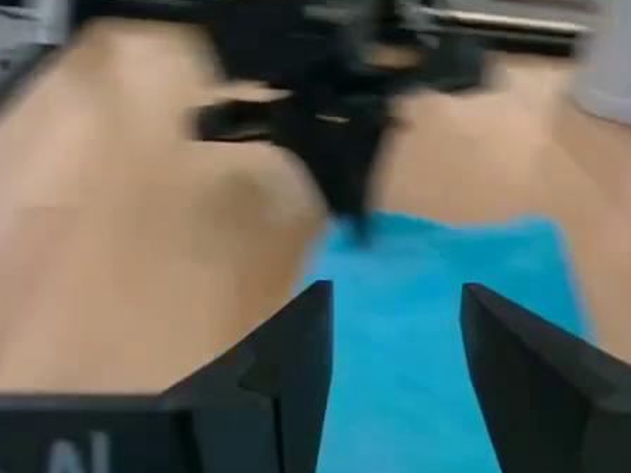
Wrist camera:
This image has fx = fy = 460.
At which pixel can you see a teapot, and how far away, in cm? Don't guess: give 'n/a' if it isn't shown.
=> n/a
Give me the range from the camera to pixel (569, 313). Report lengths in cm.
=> 25.0 cm.
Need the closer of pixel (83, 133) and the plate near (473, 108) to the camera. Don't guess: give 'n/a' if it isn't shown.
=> n/a
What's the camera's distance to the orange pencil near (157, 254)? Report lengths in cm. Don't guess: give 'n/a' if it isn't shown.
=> n/a
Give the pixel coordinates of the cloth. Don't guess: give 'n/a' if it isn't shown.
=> (434, 334)
